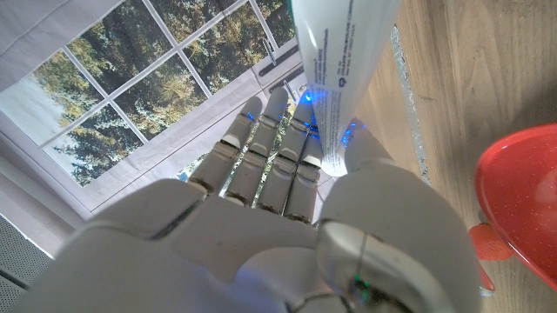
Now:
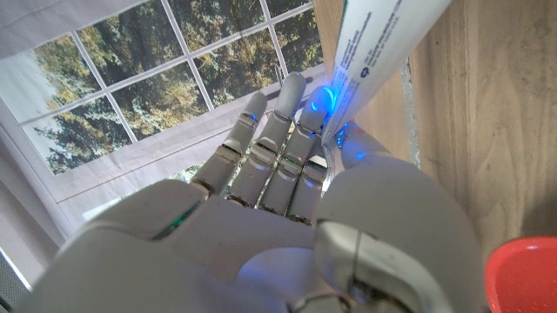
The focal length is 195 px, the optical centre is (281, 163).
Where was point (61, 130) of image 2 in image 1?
[77, 145]
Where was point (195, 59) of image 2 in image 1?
[184, 49]
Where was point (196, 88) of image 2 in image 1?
[191, 78]
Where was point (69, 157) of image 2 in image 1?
[90, 168]
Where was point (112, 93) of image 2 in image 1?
[114, 100]
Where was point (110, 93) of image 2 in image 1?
[112, 100]
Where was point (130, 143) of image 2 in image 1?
[141, 144]
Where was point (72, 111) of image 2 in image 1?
[83, 125]
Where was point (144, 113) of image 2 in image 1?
[148, 113]
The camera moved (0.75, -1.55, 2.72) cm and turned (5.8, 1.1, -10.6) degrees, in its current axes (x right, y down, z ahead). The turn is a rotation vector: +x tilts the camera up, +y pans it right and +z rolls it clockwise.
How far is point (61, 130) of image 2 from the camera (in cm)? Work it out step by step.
Match in image 1: (77, 145)
Lens distortion: small
Without the rotation = (77, 145) rotated by (-5.8, -1.1, 10.6) degrees = (77, 127)
Shift in x = 77 - 61 = 16 px
Pixels from centre = 77 - 281 = -204 px
Depth = (focal length × move right - pixels from centre × move ahead) / shift = (195 × 0.75 - (-204) × 2.72) / 16 = (146.25 - (-554.88)) / 16 = 701.13 / 16 = 43.8 cm
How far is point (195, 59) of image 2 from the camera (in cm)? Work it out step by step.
Match in image 1: (184, 49)
Lens distortion: small, but non-square pixels can throw off triangulation
Depth ≈ 44.5 cm
